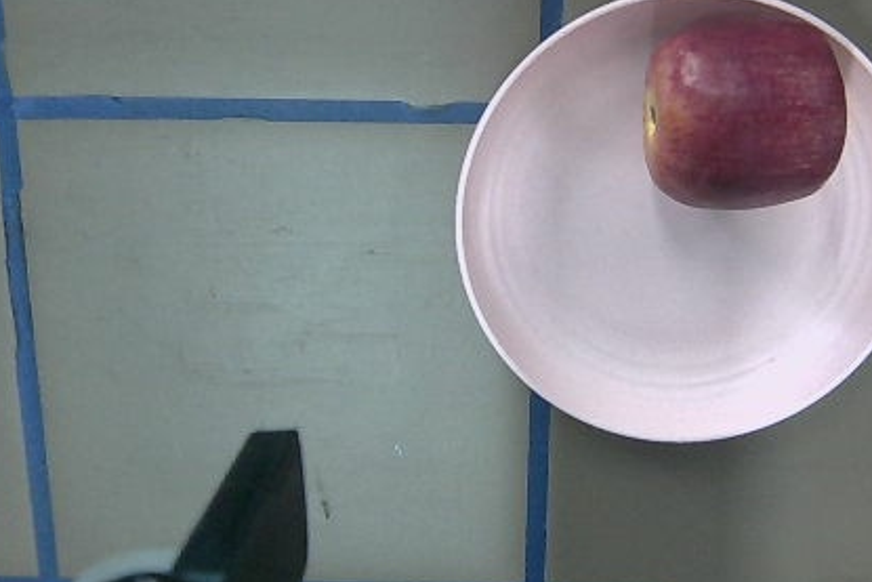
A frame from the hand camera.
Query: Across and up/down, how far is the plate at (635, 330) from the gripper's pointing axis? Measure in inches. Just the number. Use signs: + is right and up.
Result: [1.3, -2.7]
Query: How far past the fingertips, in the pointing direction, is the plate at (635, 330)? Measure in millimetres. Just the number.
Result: 276
